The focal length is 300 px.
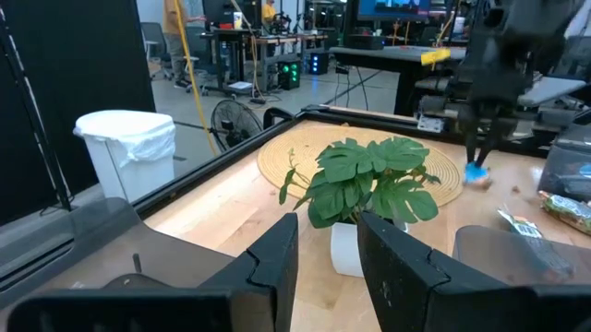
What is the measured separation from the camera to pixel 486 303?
0.141ft

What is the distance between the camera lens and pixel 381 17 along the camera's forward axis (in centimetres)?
122.2

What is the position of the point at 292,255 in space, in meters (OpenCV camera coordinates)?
(-0.002, 0.024, 0.082)

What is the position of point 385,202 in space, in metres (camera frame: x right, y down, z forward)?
(0.068, 0.026, 0.232)

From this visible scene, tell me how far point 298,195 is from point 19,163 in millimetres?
1926

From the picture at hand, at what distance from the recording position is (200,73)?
4.380 meters

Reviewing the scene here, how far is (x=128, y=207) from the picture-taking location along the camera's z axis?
0.868 ft

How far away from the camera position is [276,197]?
0.433 m

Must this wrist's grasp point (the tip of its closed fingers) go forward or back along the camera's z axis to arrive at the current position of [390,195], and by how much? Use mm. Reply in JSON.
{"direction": "forward", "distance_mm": 125}

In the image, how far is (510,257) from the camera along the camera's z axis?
239mm

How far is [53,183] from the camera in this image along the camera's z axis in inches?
69.91

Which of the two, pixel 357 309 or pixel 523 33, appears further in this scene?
pixel 523 33

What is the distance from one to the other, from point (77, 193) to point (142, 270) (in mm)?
2053

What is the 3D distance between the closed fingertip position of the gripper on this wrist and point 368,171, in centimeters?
12.9

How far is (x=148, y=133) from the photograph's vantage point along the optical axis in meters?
1.387

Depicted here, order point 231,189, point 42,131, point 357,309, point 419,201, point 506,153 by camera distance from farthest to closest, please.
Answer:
1. point 42,131
2. point 506,153
3. point 231,189
4. point 357,309
5. point 419,201

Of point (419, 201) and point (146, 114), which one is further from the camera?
point (146, 114)

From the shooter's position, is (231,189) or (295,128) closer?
(231,189)

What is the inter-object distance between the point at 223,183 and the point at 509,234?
0.366 metres

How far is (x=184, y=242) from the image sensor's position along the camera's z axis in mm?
253

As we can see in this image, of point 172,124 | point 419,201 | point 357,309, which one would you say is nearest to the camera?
point 419,201

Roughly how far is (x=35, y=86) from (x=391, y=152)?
2052 mm

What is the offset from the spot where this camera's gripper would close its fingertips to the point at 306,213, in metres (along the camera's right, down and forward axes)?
(0.001, 0.040, 0.288)

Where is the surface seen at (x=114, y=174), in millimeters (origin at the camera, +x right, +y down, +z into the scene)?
(-909, 29, 1468)

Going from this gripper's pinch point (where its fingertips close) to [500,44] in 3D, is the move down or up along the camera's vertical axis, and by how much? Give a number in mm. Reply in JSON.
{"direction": "up", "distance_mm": 177}

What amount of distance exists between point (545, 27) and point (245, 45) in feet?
14.452

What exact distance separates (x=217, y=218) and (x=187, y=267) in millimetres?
126
